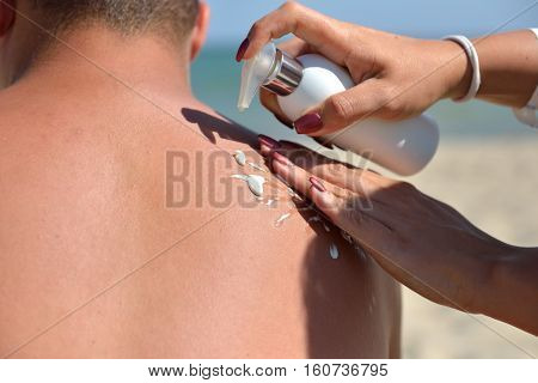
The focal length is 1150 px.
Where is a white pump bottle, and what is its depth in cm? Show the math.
Position in the image: (326, 83)
Endpoints: (248, 61), (429, 159)
Apparent size = sqrt((429 - 248)**2 + (159 - 61)**2) = 206 px
True size ~ 16.5 cm
Distance from the camera = focal length * true size / apparent size = 1150 * 16.5 / 206 = 92.1 cm
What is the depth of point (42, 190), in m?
0.80
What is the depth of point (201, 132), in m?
0.90
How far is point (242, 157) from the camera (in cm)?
90.0
